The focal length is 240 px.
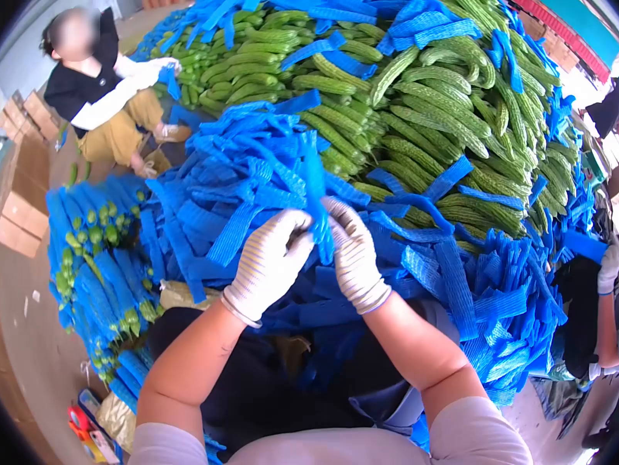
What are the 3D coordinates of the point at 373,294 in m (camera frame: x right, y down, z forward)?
(0.084, 0.082, 0.298)

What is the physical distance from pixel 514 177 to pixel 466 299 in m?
0.48

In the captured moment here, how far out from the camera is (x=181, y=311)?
369 millimetres

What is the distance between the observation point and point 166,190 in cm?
59.7

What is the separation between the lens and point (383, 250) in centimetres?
57.1

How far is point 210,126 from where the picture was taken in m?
0.57

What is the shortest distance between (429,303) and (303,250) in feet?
0.82

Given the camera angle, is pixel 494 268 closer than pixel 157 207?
Yes

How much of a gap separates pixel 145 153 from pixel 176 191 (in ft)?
2.23

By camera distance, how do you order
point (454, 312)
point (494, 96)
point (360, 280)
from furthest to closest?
point (494, 96)
point (454, 312)
point (360, 280)

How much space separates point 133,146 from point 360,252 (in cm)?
93.3

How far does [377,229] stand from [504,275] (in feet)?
1.15

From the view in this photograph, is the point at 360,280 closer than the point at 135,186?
Yes

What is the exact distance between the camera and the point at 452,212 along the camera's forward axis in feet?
2.04

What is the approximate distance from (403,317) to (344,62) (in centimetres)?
73.1

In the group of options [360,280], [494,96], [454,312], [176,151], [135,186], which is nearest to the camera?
[360,280]

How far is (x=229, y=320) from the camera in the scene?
24.5cm

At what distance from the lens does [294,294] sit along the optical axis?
1.983 ft

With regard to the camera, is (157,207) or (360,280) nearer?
(360,280)

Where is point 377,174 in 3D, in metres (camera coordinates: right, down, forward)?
(0.220, -0.186, 0.732)

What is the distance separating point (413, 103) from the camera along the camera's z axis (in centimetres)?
61.2

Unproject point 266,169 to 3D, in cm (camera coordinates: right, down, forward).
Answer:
(-10.2, -14.6, 53.5)

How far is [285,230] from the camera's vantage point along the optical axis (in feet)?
0.88
